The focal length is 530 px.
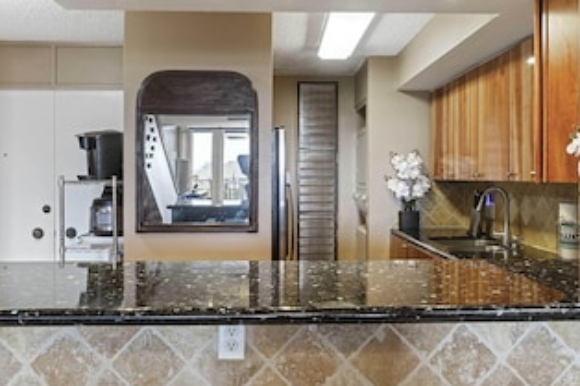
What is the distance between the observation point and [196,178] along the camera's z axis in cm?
316

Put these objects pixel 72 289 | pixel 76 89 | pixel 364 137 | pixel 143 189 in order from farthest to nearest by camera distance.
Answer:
pixel 364 137
pixel 76 89
pixel 143 189
pixel 72 289

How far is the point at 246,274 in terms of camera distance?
1576mm

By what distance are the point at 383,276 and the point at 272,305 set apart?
18.0 inches

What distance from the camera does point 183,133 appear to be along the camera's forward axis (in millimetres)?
3132

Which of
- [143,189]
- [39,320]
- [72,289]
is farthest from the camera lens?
[143,189]

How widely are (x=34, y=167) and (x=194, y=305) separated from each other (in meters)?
3.63

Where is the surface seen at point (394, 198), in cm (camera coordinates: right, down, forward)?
(96, 5, 483)

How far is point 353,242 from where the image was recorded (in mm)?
5661

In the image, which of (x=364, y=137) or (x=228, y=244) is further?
(x=364, y=137)

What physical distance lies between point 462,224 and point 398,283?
3.61 meters

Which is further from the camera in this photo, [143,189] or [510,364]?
[143,189]

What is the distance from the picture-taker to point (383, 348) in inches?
56.6

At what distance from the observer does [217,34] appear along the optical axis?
124 inches

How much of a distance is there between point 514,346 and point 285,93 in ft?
15.1

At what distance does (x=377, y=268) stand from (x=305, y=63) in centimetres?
379

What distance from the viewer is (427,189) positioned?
4555 millimetres

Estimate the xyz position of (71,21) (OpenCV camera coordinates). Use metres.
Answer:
(-1.49, -1.18, 3.63)

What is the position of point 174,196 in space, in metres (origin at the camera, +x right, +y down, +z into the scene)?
(-0.68, 0.02, 3.18)

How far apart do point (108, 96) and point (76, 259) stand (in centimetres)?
129

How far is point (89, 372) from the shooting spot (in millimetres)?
1426

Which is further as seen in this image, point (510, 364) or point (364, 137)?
point (364, 137)

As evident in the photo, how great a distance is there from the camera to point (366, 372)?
1.44 meters
